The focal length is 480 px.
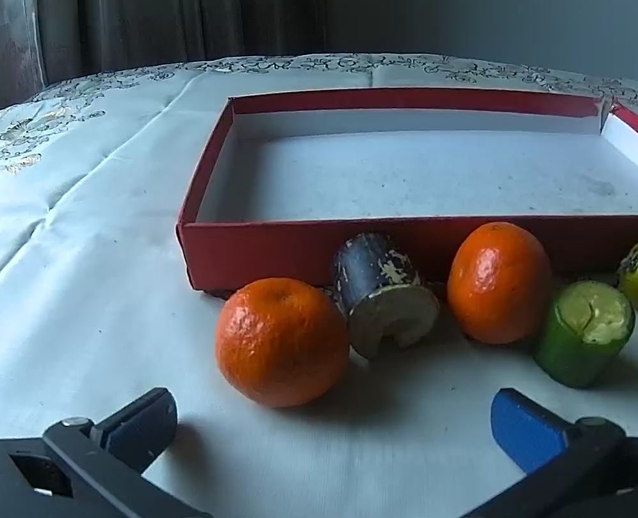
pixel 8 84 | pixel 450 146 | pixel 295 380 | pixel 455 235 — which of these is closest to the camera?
pixel 295 380

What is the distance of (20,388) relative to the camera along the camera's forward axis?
0.16 m

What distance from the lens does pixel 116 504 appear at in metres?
0.07

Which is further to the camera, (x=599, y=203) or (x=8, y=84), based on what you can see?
(x=8, y=84)

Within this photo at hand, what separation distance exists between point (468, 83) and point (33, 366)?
1.597 feet

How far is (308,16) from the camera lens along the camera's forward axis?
1218 mm

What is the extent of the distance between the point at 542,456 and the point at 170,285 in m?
0.17

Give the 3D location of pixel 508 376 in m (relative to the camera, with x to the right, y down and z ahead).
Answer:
(0.069, 0.043, 0.161)

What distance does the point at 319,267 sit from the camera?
0.663 feet

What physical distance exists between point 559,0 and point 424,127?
92.2cm

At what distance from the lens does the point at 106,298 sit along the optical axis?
0.20 m

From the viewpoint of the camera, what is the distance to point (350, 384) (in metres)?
0.16

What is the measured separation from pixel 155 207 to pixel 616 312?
24.3 cm

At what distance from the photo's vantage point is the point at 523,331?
0.16 metres

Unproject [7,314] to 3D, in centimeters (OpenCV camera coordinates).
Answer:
(-15.2, 2.5, 19.6)

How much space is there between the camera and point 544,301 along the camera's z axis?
156 millimetres

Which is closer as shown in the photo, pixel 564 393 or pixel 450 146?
pixel 564 393
